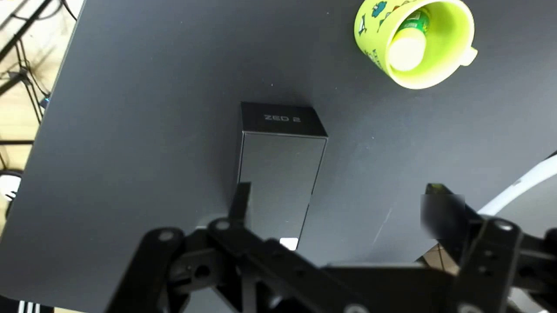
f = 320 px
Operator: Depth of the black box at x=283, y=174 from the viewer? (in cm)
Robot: around 39.4 cm
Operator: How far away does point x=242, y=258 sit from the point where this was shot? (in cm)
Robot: around 9.3 cm
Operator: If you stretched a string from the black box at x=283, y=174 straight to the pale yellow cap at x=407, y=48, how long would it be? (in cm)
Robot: around 19.4 cm
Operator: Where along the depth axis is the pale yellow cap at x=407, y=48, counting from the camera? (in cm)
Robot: around 29.1 cm
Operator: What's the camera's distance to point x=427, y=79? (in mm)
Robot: around 335 mm
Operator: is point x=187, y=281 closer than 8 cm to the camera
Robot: no
